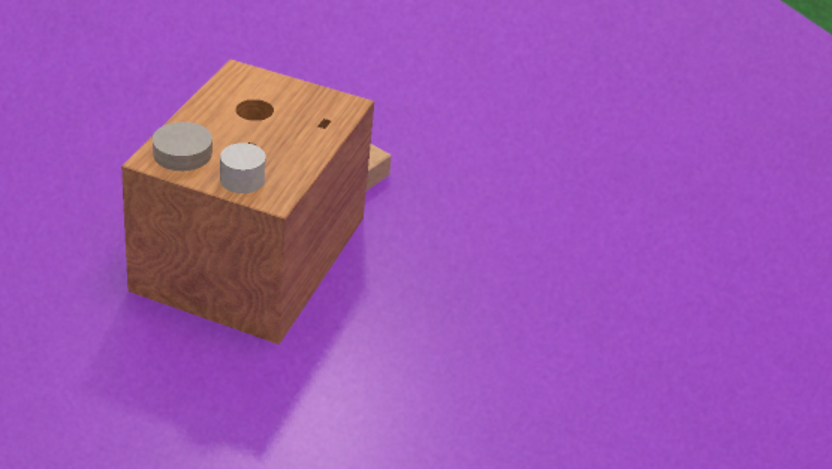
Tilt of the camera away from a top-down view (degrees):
50 deg
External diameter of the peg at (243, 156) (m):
0.02m
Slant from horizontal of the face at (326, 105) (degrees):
0 deg
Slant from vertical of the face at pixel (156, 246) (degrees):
0 deg
